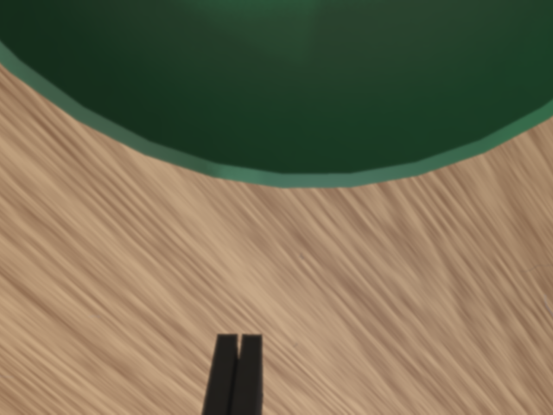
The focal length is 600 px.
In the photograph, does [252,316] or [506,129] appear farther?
[252,316]

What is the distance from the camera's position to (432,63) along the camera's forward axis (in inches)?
5.31

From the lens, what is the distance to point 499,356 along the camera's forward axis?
0.194 metres

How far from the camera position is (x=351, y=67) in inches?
5.45

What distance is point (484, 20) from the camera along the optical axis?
0.437ft

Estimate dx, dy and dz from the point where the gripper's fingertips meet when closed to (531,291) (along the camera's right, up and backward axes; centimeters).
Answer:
(8.7, 0.5, -6.4)

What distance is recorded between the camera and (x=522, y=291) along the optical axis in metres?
0.185

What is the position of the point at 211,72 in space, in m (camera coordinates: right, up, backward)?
(-0.015, 0.030, -0.134)

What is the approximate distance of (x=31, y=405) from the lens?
194 millimetres

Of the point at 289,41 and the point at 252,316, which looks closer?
the point at 289,41

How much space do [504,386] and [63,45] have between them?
170 millimetres

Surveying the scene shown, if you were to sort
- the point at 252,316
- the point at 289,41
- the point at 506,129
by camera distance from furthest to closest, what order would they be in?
1. the point at 252,316
2. the point at 289,41
3. the point at 506,129

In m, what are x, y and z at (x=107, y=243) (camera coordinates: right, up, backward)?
(-0.048, -0.010, -0.172)

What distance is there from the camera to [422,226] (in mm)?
174

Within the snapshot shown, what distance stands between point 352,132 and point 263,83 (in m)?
0.024

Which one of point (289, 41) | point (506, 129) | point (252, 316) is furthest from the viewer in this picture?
point (252, 316)

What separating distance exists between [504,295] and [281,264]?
0.071 metres

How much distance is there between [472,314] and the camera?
0.615 feet

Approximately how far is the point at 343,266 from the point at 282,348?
34 mm

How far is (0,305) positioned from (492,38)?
153mm

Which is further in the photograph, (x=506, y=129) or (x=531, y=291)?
(x=531, y=291)

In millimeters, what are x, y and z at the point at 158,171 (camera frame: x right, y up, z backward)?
(-32, 10, -164)

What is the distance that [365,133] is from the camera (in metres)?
0.129

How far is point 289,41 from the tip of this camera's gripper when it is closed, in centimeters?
7.3

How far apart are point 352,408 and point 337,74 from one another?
11.7cm
